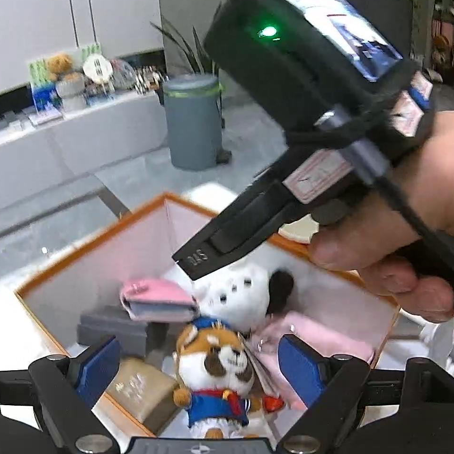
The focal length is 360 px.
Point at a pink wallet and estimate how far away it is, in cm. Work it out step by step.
Pixel: (157, 300)
Edges: (120, 300), (194, 300)
Span in the image = 194 - 120 = 74 px
Physical span ≈ 7.4 cm
Distance = focal length · physical span / span in the image = 360 · 7.4 / 74 = 36.0 cm
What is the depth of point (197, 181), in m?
1.478
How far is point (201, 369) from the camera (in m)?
0.260
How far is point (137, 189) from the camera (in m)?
1.468
